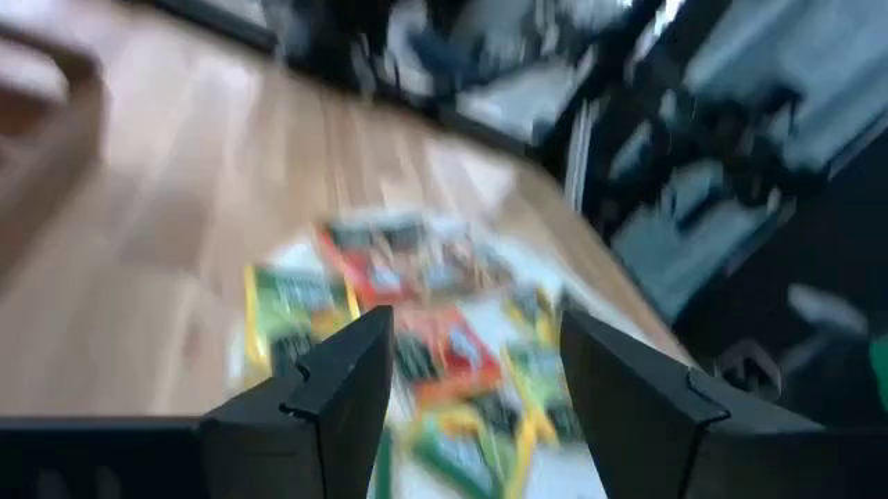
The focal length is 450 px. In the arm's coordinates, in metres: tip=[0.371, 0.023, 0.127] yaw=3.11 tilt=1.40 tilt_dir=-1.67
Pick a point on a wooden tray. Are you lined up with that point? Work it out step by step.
Wooden tray: pixel (50, 124)
Going straight down, the gripper lands: below the picture
Offset right in the picture ≈ -0.185 m
Offset up in the picture ≈ 0.119 m
Picture right, in the arm's axes = (cos(yaw), sin(yaw)) = (cos(3.11), sin(3.11)) = (-1.000, 0.032)
Picture up, in the arm's axes = (-sin(yaw), cos(yaw)) = (-0.032, -1.000)
Move = offset right × picture right + offset up × picture up = -0.185 × (-1.000, 0.032) + 0.119 × (-0.032, -1.000) = (0.181, -0.125) m
Goal = tip + move = (0.371, 0.023) + (0.181, -0.125) = (0.552, -0.102) m
Distance to move = √(0.181² + (-0.125)²) = 0.220 m
Lined up (within 0.02 m)? 0.220 ≥ 0.02, so no
